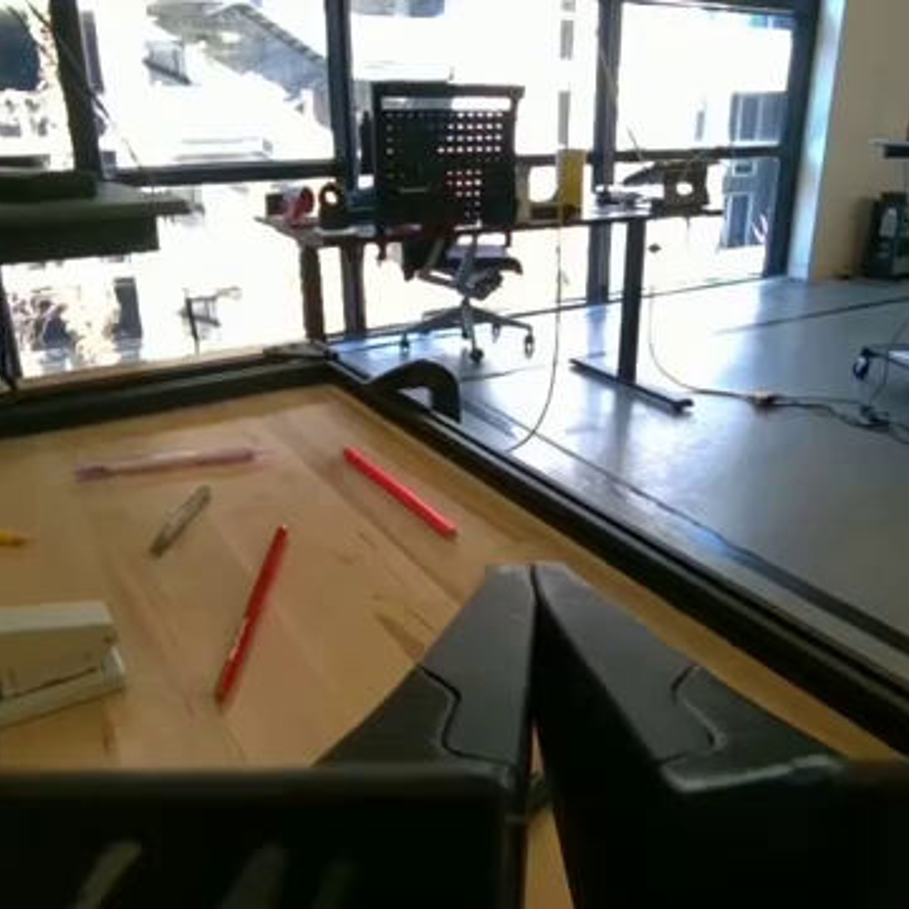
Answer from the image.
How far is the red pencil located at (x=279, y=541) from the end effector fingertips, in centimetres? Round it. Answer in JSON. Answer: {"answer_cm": 42}
